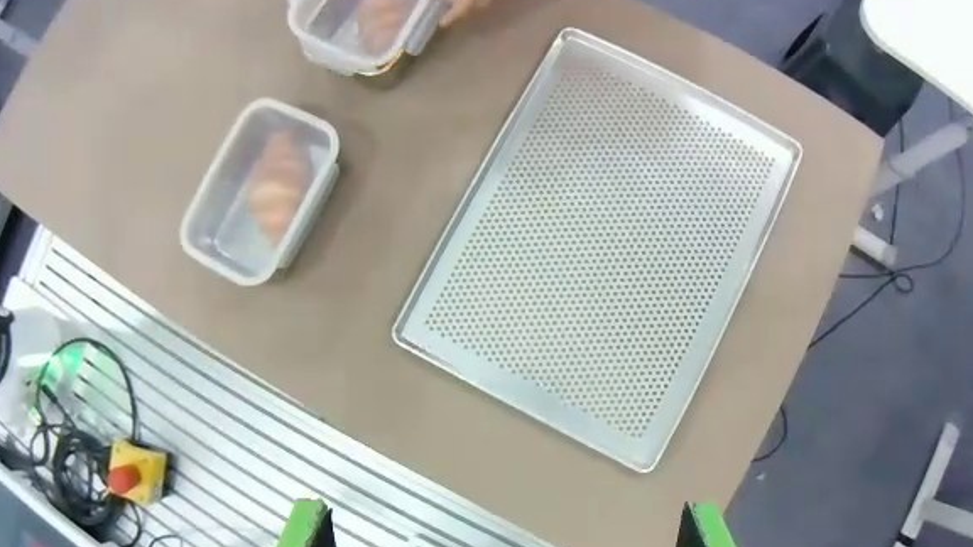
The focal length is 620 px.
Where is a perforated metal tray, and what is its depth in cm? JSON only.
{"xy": [576, 292], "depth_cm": 63.1}
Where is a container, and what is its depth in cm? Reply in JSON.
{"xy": [264, 189], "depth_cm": 60.8}
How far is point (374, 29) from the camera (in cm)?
64.6
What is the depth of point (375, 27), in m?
0.645
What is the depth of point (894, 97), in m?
1.073
